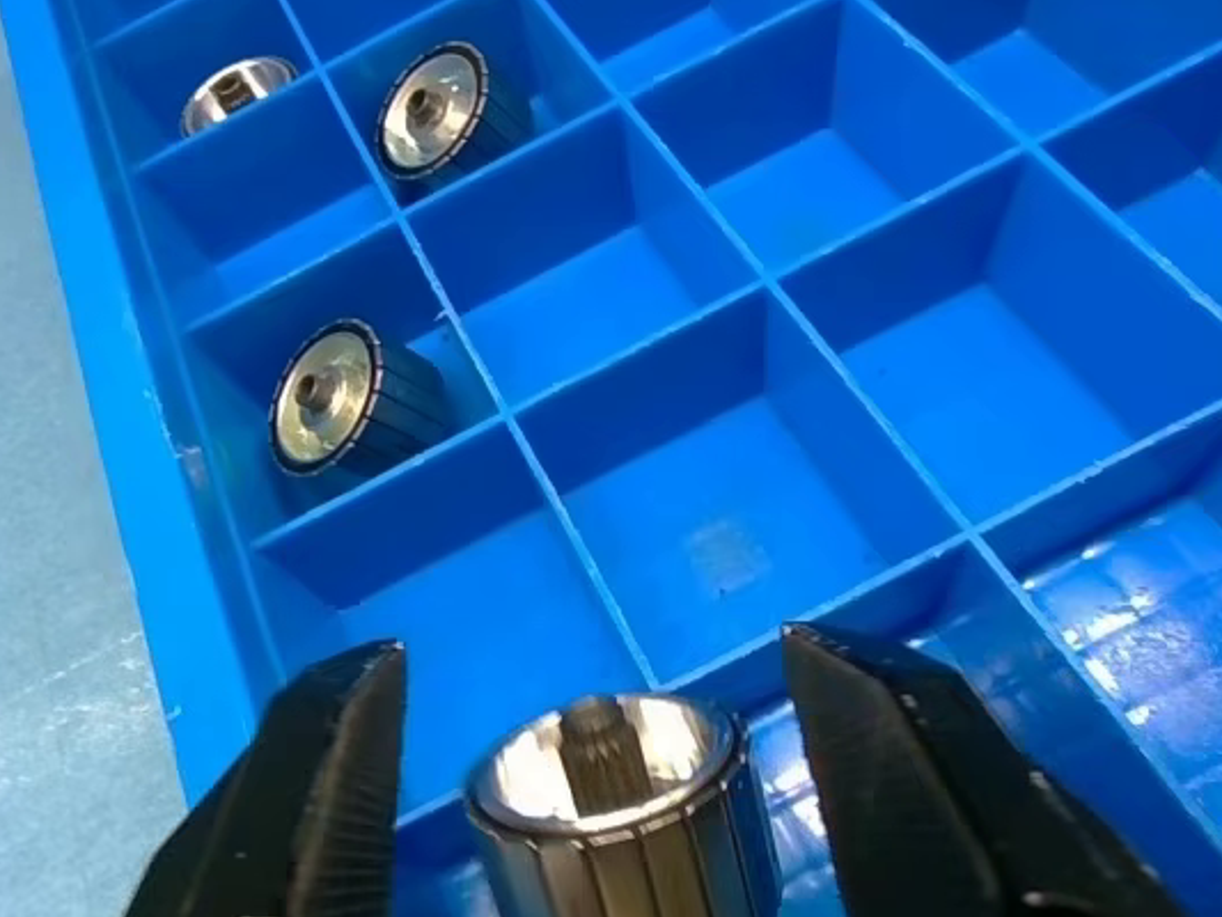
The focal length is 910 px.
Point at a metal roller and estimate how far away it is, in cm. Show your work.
Pixel: (629, 865)
Opposite edges: (489, 880), (759, 813)
Size in the image = √((759 - 489)² + (880 - 813)²) = 278 px
Physical size ≈ 3.3 cm
Depth = focal length · physical size / size in the image = 910 · 3.3 / 278 = 10.8 cm
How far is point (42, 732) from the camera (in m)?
0.229
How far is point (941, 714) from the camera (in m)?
0.076
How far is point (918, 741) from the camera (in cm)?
7.3
